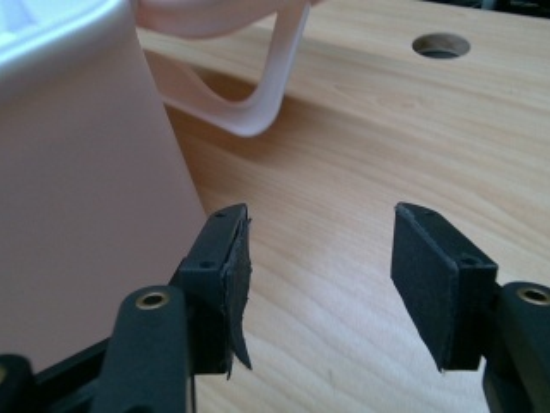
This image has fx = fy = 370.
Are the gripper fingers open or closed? Open, with nothing between them
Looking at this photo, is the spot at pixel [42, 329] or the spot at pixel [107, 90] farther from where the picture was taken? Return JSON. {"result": "spot at pixel [42, 329]"}
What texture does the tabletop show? Woodgrain
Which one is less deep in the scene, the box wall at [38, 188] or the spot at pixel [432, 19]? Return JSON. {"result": "box wall at [38, 188]"}
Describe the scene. A black two-fingered gripper is held over a light wooden surface. On the left is a large pale pinkish plastic object with a smooth side, and a looped plastic piece sticks out near the top. A round hole is visible in the surface towards the upper right.
